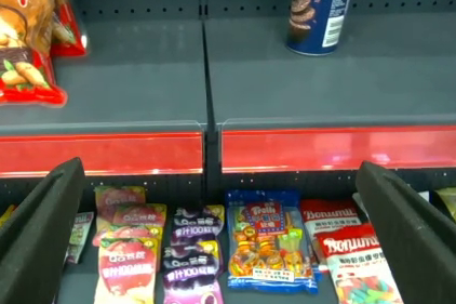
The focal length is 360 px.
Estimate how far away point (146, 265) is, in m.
0.672
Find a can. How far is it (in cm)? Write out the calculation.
Position in the image: (320, 2)
Endpoints: (290, 16), (343, 23)
Apparent size = √((343 − 290)² + (23 − 16)²) = 53 px
Physical size ≈ 6.2 cm
Distance from the camera = focal length × physical size ÷ apparent size = 360 × 6.2 ÷ 53 = 42.1 cm
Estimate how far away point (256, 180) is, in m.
0.792
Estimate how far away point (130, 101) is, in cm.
37.2
